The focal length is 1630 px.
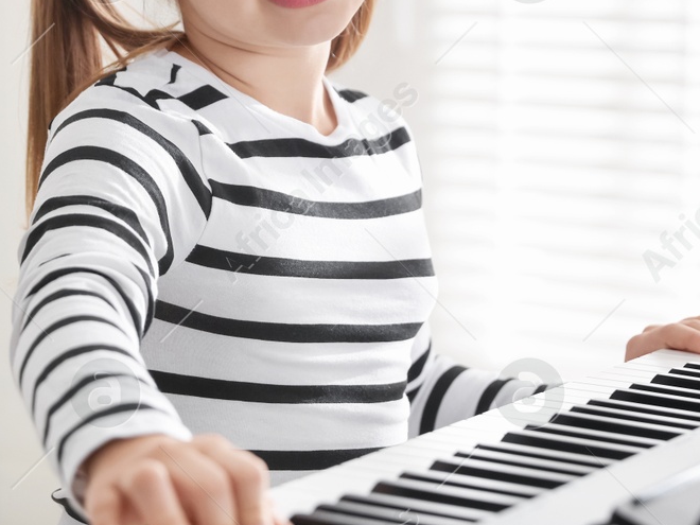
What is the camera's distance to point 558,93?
2.73 meters

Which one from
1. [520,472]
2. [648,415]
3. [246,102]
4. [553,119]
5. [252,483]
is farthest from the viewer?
[553,119]

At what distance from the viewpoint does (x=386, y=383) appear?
124cm

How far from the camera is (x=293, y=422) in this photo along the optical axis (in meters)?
1.16

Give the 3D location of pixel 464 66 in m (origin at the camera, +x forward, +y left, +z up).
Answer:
(2.81, -0.20, 0.34)

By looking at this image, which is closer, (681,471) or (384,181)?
(681,471)

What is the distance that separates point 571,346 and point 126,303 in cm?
191

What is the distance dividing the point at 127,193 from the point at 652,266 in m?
1.76

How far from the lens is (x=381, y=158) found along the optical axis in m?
1.32

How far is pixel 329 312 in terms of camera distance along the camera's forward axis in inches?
46.7

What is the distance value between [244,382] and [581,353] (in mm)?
1645

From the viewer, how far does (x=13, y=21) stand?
3.06 meters

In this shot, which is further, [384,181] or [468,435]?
[384,181]

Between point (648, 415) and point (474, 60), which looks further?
point (474, 60)

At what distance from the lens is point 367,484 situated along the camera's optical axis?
32.9 inches

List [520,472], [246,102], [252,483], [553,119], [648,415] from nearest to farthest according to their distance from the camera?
1. [252,483]
2. [520,472]
3. [648,415]
4. [246,102]
5. [553,119]

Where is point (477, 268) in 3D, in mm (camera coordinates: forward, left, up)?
(2835, -221, -11)

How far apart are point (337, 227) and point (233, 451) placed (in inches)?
20.4

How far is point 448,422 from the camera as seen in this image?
1.39m

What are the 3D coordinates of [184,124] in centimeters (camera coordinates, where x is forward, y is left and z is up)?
(113, 12, 10)

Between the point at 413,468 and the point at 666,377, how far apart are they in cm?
34

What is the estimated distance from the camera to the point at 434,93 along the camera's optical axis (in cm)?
285

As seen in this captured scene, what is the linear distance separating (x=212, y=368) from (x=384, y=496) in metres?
0.35
